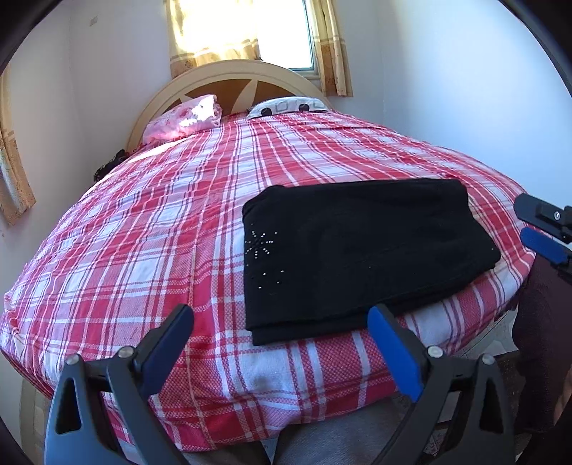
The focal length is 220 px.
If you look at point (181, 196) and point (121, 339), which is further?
point (181, 196)

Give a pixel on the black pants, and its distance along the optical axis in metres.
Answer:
(358, 258), 0.194 metres

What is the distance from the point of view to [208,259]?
256mm

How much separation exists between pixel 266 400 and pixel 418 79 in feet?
7.21

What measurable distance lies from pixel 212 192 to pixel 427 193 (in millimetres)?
377

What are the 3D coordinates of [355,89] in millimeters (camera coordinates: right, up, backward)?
(726, 1476, -1616)

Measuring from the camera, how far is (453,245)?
180 millimetres

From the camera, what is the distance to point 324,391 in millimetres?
155

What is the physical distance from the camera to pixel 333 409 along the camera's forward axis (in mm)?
160

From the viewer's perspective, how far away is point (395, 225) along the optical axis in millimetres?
205

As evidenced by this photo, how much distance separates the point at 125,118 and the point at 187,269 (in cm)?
204.2

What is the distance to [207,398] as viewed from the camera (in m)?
0.15

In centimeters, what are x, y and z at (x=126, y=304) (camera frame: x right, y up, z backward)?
(-19.2, -7.5, -21.7)

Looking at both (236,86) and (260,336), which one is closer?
(260,336)

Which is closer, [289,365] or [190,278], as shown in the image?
[289,365]

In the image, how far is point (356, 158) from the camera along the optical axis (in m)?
0.49

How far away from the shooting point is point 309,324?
16.9 centimetres

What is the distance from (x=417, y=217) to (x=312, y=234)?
12.0 cm
